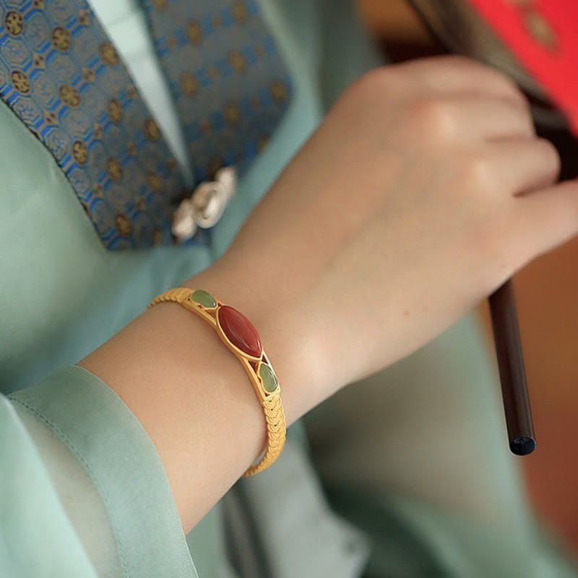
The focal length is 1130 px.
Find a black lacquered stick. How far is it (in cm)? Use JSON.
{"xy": [512, 371], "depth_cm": 30.6}
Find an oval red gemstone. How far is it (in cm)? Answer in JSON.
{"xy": [240, 331], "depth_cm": 30.4}
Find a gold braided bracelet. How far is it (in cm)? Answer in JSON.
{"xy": [246, 355], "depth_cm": 30.3}
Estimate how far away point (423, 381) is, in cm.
43.8
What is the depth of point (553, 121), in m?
0.406
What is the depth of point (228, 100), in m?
0.383
